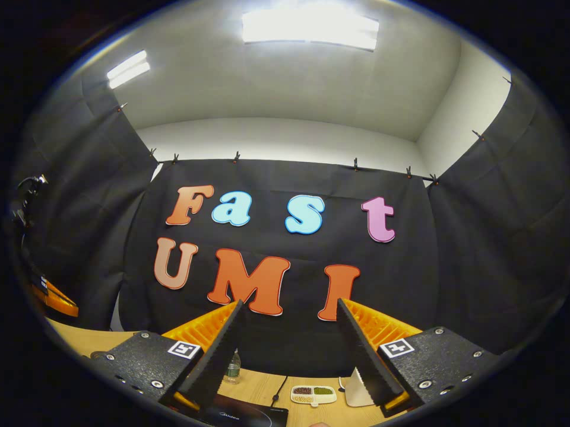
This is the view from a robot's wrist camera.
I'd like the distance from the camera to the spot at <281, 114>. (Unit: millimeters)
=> The depth is 2063 mm.
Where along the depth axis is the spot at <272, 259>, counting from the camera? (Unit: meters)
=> It's about 0.734 m away.
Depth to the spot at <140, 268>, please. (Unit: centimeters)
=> Roughly 77.3 cm.
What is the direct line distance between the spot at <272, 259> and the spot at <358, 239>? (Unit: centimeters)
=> Around 35.9 cm.
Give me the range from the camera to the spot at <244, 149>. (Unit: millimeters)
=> Somewhere near 1890 mm.
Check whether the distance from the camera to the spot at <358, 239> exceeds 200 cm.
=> no
